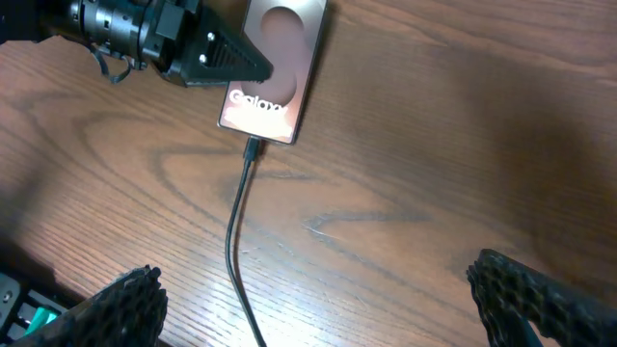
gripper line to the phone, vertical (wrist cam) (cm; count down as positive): -7.8
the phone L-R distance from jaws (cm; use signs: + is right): -2.5
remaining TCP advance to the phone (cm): 29.4
